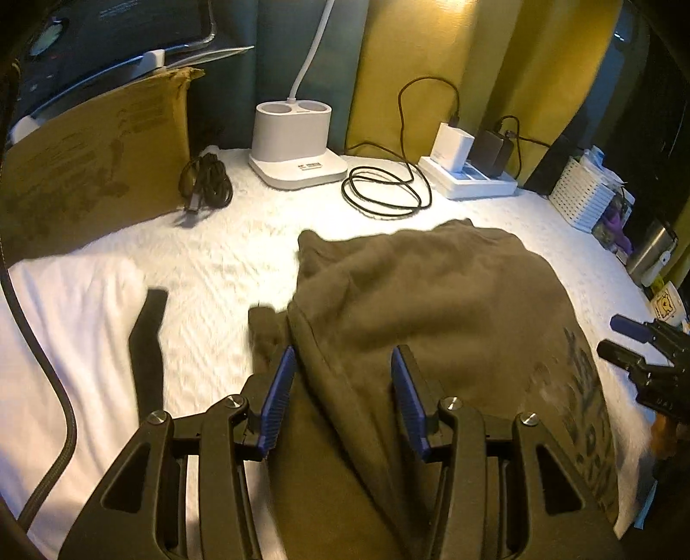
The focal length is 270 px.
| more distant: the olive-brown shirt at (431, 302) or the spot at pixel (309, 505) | The olive-brown shirt at (431, 302). |
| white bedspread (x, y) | (224, 259) |
